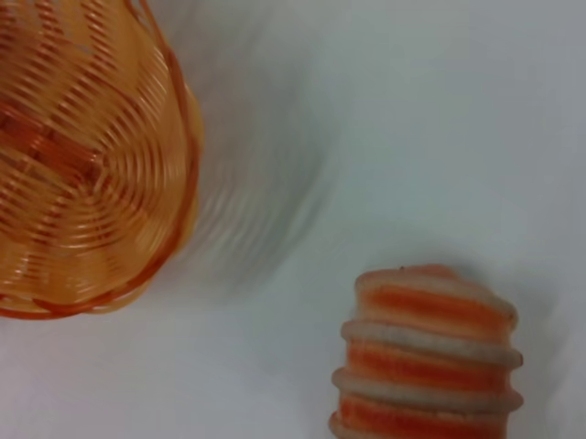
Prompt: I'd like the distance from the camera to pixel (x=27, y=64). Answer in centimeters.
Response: Pixel (x=27, y=64) sits about 23.7cm away.

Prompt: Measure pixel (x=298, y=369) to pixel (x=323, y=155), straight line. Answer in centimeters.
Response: About 8.5cm, straight-line.

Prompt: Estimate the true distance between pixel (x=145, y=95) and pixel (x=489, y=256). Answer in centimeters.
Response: Somewhere around 14.8cm.

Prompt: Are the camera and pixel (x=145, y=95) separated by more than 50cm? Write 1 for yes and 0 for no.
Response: 0

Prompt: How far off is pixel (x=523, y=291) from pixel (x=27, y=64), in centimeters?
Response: 22.0cm or so.

